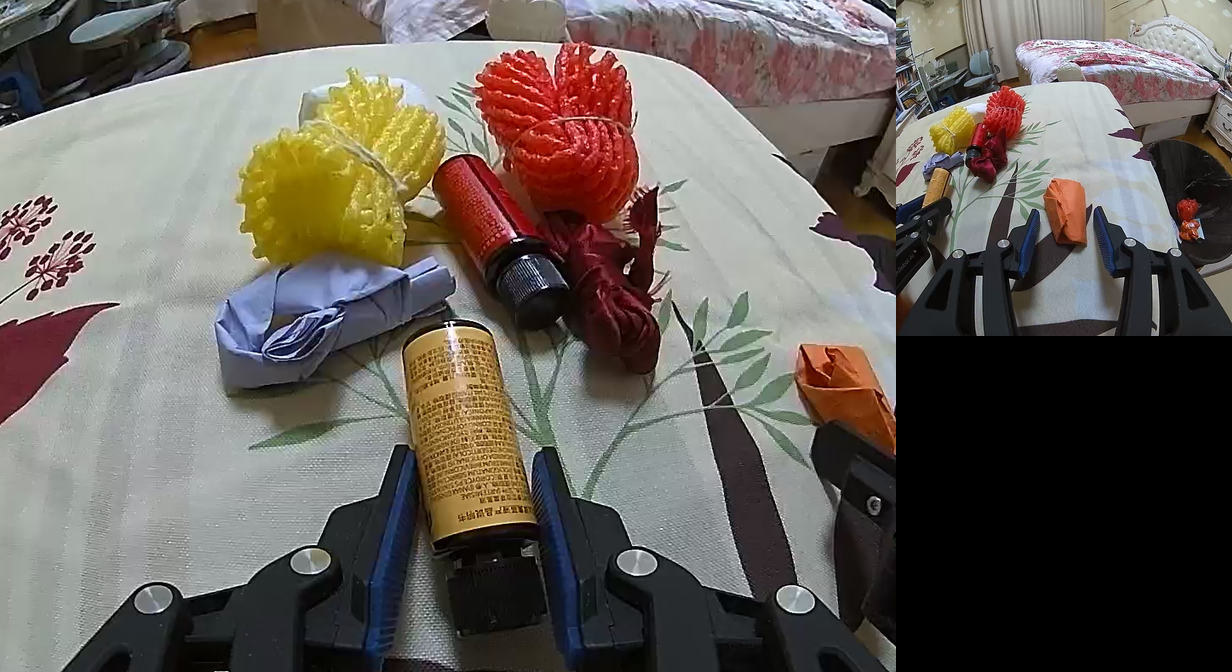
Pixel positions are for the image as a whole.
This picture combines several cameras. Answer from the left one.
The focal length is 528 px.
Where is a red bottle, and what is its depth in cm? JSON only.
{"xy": [501, 237], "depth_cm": 16.2}
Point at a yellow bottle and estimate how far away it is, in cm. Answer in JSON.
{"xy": [467, 433], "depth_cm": 11.0}
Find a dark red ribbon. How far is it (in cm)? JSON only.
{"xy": [612, 296], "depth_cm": 14.9}
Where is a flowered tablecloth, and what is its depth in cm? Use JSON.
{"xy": [93, 467], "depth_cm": 12.1}
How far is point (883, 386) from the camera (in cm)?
16.4
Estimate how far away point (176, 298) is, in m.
0.165
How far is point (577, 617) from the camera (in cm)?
6.8
